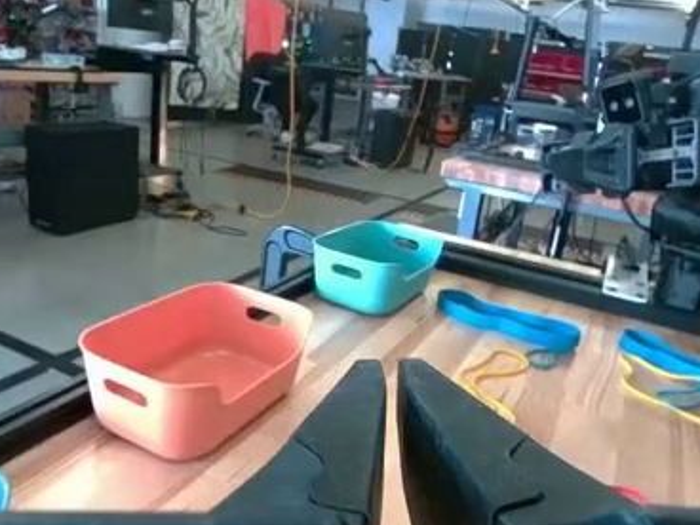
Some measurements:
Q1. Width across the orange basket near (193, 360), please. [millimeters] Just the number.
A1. 158

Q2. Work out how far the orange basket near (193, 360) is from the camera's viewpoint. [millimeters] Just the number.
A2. 479

